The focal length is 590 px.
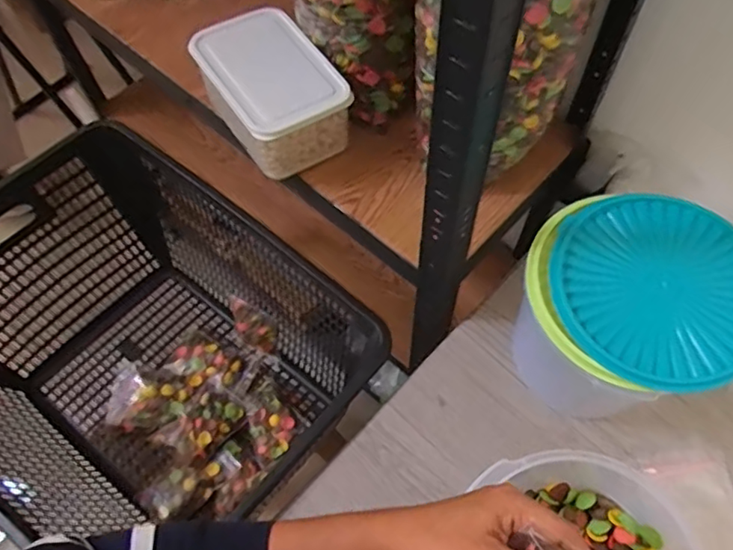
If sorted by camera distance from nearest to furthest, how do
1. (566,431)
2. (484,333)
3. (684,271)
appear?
(684,271)
(566,431)
(484,333)

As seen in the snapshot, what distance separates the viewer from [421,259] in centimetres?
67.2

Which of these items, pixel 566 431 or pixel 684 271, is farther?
pixel 566 431

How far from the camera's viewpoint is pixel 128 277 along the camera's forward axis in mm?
1055

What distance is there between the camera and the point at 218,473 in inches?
35.30

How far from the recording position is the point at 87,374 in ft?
3.372

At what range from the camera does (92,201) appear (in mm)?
944

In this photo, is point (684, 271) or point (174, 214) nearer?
point (684, 271)

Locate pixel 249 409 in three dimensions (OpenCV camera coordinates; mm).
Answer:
(-186, 218, 958)

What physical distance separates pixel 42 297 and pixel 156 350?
194 mm

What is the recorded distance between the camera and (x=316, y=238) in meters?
1.174

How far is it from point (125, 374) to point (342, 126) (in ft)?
1.898

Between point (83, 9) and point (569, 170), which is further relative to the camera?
point (83, 9)

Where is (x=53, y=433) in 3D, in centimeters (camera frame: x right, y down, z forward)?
(-47.5, 24.4, 93.3)

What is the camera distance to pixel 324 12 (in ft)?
2.231

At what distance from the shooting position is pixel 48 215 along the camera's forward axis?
0.895 metres

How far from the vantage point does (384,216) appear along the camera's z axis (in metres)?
0.723

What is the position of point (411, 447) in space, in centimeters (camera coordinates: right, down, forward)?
(5.4, 20.3, 67.8)

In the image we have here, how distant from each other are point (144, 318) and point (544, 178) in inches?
28.82

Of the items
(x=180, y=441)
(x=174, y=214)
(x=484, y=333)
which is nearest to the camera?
(x=484, y=333)

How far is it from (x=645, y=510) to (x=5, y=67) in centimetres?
189.2

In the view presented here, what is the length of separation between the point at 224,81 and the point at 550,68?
1.197 feet

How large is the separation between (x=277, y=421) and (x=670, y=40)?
75.6 cm
